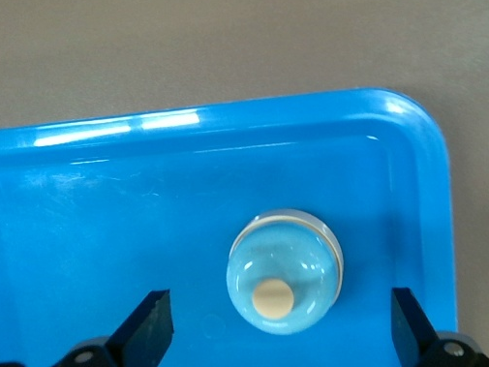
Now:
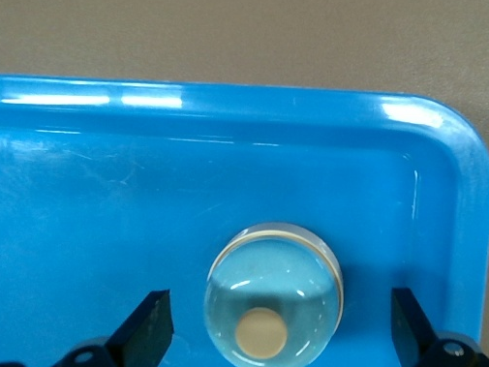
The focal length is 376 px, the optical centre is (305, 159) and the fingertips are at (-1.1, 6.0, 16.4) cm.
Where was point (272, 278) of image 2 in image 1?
[278, 255]
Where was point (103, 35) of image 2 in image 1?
[112, 76]
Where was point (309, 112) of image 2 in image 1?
[288, 116]
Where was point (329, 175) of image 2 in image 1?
[317, 163]
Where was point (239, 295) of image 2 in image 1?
[253, 271]
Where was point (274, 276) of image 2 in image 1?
[280, 253]
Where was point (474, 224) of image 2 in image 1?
[434, 186]
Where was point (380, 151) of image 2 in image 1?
[356, 137]
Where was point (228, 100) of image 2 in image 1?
[222, 115]
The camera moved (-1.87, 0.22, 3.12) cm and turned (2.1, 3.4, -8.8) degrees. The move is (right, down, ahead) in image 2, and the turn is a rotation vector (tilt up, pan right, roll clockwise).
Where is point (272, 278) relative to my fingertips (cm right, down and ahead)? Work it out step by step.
Same point in image 1: (278, 255)
Lens distortion: small
Without the rotation = (278, 255) rotated by (-2.1, -3.4, 8.8) degrees = (239, 263)
Parallax in x = 239 - 272 = -33 px
Pixels from centre = 239 - 305 = -66 px
Depth = (focal length × move right - pixels from centre × move ahead) / parallax = (376 × (-1.87) - (-66) × 3.12) / (-33) = (-703.12 - (-205.92)) / (-33) = -497.2 / (-33) = 15.1 cm
Right of the camera = (x - centre x) × depth / focal length = (272 - 305) × 15.1 / 376 = -1.3 cm
Down from the camera = (y - centre y) × depth / focal length = (278 - 159) × 15.1 / 376 = 4.8 cm
From the fingertips = (right, down, depth) - fingertips = (-1.3, 4.8, 15.1) - (-1.1, 6.0, 16.4) = (-0.2, -1.2, -1.3) cm
Between the fingers? maybe
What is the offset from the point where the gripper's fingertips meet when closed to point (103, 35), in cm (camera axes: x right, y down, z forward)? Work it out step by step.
Same point in image 1: (112, 76)
Lens distortion: small
Without the rotation = (112, 76) rotated by (-2.1, -3.4, 8.8) degrees = (99, 57)
Parallax in y = 57 - 35 = 22 px
Pixels from centre = 57 - 159 = -102 px
Depth = (focal length × move down - pixels from centre × move ahead) / parallax = (376 × 0.22 - (-102) × 3.12) / 22 = (82.72 - (-318.24)) / 22 = 400.96 / 22 = 18.2 cm
Right of the camera ≈ -9.9 cm
Down from the camera ≈ -6.1 cm
From the fingertips = (right, down, depth) - fingertips = (-9.9, -6.1, 18.2) - (-1.1, 6.0, 16.4) = (-8.8, -12.1, 1.8) cm
Between the fingers? no
